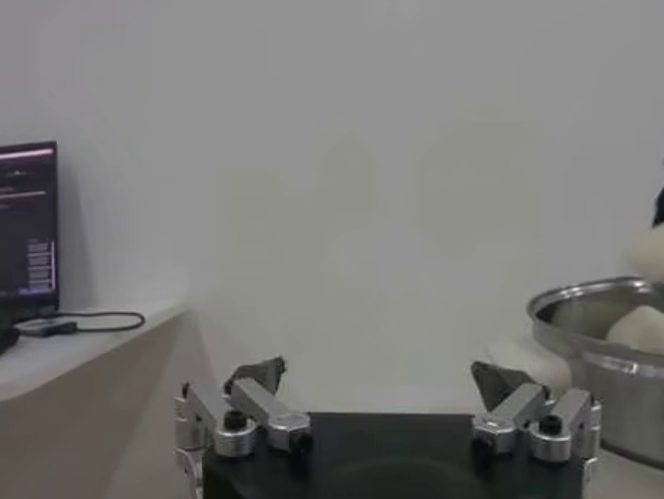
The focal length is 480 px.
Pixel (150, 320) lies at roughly 24.8 in from the camera.
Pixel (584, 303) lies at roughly 18.3 in from the camera.
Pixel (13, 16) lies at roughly 29.8 in from the camera.
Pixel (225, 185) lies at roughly 28.4 in from the camera.
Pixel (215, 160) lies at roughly 28.4 in from the camera.
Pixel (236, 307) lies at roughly 28.9 in from the camera.
